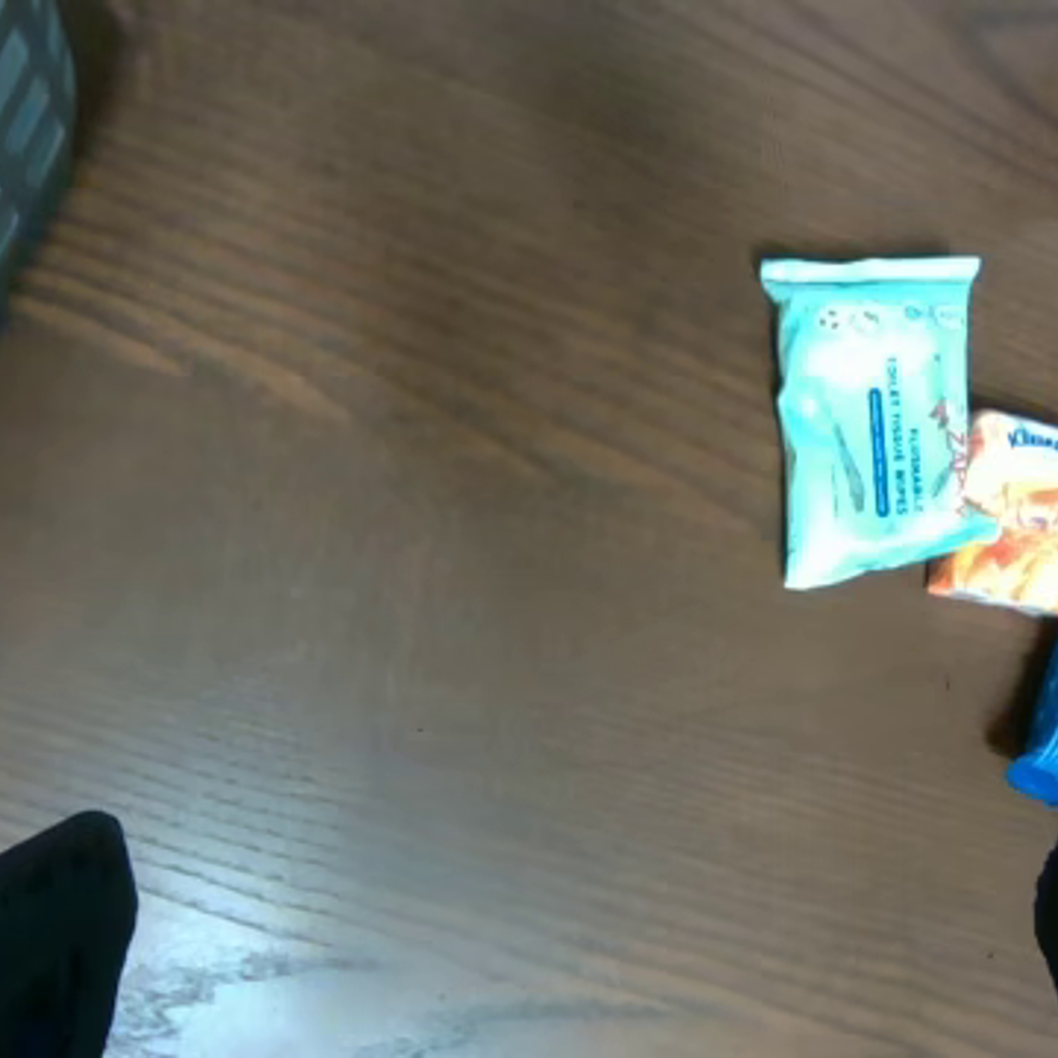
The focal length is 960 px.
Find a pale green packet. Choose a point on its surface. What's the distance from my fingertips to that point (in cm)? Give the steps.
Where the fingertips would meet: pixel (572, 868), depth ≈ 9.5 cm
Pale green packet: pixel (871, 336), depth ≈ 36.8 cm
Ahead = object depth - fingertip depth = 36.8 - 9.5 = 27.3 cm
Right of the fingertips ≈ 11.3 cm
Down from the fingertips ≈ -10.9 cm
Total distance = √(ahead² + right² + down²) = √(27.3² + 11.3² + (-10.9)²) = 31.5 cm
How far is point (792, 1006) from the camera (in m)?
0.369
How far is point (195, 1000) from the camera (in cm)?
32.2
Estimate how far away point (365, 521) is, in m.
0.347
